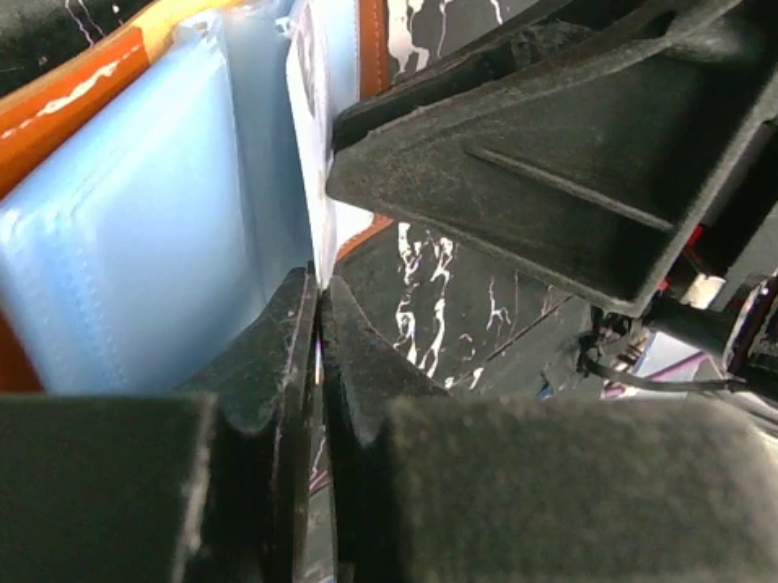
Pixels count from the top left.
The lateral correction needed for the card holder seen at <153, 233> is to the left.
